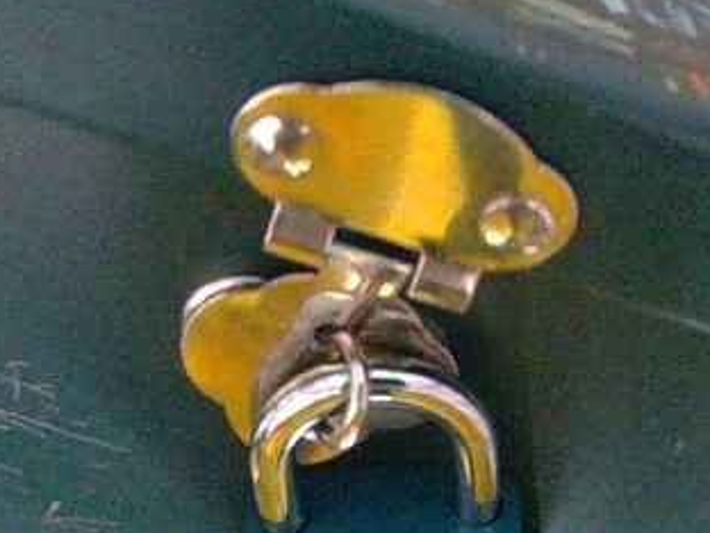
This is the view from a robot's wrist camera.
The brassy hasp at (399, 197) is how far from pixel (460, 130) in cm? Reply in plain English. distance from pixel (460, 130) to the brassy hasp at (399, 197) is roughly 0.7 centimeters
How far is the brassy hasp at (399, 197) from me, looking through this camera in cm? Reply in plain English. From the lens, the brassy hasp at (399, 197) is about 6.6 centimeters away.
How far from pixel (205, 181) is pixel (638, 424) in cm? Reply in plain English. A string stretched from pixel (638, 424) to pixel (205, 181) would measure 4.4 centimeters.
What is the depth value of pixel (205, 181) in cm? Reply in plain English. Seen from the camera, pixel (205, 181) lies at a depth of 6.9 centimeters.
